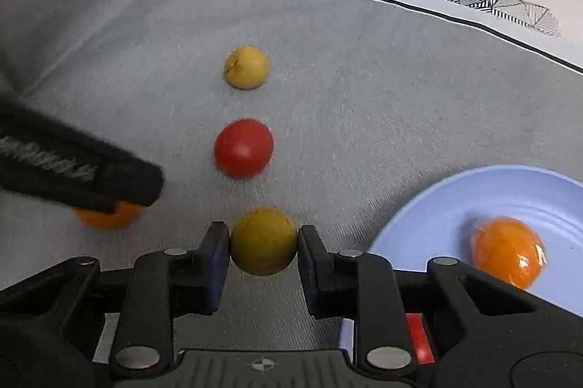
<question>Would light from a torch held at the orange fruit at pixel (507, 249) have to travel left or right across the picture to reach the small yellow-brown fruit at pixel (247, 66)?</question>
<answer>left</answer>
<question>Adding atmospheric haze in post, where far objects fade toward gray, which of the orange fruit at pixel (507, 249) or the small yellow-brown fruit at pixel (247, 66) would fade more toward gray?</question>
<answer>the small yellow-brown fruit</answer>
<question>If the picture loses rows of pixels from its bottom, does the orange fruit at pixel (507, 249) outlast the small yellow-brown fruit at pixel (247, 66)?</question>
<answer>no</answer>
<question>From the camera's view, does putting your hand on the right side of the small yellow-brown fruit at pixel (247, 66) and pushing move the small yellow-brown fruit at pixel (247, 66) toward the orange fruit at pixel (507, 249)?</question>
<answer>no</answer>
